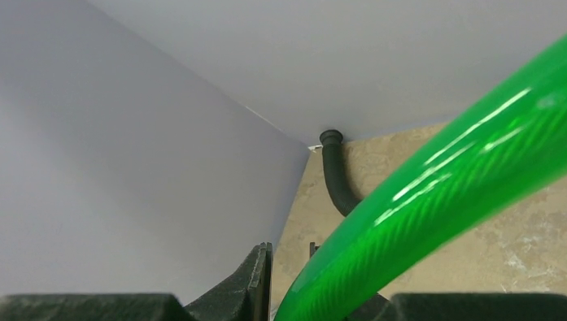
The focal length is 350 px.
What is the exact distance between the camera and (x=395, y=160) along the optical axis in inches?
26.74

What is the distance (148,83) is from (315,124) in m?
0.377

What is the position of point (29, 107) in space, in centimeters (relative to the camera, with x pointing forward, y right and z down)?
(64.8, -45.3, -9.4)

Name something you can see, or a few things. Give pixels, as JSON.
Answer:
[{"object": "green cable lock", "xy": [467, 162]}]

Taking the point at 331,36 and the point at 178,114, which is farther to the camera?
the point at 178,114

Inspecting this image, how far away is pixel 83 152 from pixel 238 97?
350 mm

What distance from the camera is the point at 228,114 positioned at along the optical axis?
858mm

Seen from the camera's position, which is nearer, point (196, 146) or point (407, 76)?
point (407, 76)

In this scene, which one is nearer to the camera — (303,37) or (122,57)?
(303,37)

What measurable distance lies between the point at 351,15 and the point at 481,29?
6.82 inches

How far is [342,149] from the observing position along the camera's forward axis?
833 mm

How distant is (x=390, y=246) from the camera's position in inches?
2.27

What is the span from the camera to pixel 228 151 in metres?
0.850

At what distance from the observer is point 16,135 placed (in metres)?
0.634

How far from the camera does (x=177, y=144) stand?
0.785 metres

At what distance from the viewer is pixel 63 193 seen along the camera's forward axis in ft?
2.172

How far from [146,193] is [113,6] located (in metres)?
0.369

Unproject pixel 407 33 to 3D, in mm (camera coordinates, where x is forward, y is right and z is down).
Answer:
(496, 176, -179)
